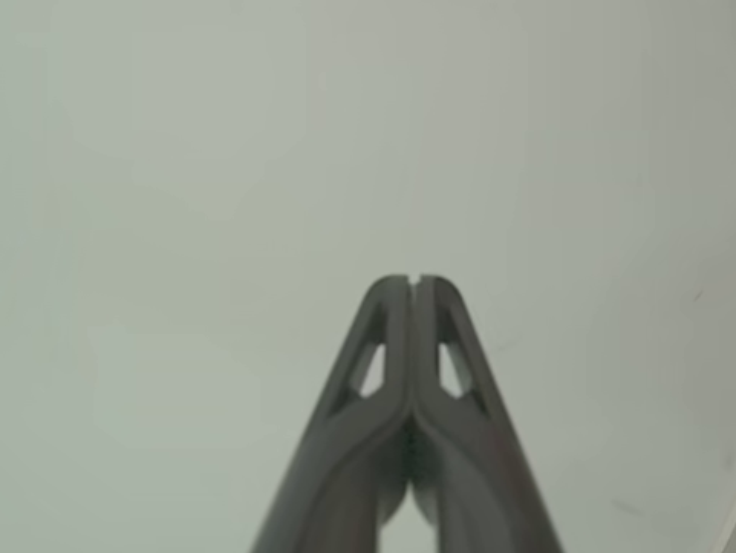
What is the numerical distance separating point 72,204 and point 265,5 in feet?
0.749

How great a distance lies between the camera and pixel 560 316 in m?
0.655

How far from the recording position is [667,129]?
562mm

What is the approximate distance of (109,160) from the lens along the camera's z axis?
594 millimetres

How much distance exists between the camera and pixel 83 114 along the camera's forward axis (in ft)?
1.884

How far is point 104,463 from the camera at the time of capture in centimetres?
76.4

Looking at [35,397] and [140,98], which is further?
[35,397]

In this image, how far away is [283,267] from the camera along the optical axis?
63.8cm

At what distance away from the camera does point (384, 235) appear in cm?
61.8

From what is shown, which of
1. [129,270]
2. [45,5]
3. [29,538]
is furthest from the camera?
[29,538]

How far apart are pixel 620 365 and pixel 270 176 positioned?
1.173 feet

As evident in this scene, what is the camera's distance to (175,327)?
67.5 centimetres

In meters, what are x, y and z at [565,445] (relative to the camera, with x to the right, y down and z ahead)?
(0.192, 0.165, 0.732)

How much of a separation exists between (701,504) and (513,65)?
1.693 ft

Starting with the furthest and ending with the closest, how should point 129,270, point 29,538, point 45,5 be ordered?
point 29,538
point 129,270
point 45,5

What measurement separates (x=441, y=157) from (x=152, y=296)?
0.905ft

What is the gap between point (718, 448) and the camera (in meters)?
0.729

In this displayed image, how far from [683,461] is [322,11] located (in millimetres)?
554

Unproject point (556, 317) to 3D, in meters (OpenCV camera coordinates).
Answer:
(0.164, 0.036, 0.655)

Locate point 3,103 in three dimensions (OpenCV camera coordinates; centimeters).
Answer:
(-27.2, -12.9, 57.2)

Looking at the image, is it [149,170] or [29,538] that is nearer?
[149,170]

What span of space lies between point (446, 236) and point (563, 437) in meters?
0.253

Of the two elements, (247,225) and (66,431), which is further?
(66,431)
